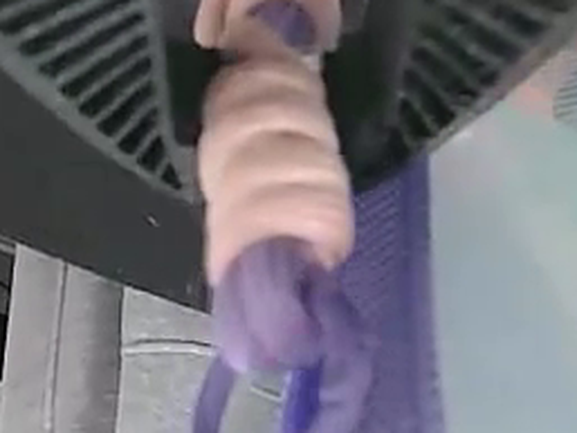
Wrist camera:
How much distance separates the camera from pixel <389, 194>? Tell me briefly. About 13.8 cm.
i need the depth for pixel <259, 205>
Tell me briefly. Approximately 10.9 cm.
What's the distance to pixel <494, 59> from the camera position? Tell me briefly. 10.6 cm, roughly.
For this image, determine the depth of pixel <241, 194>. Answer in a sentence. It's about 11.1 cm away.
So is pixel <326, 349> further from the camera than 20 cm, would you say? no
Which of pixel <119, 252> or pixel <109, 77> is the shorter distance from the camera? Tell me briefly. Pixel <109, 77>.
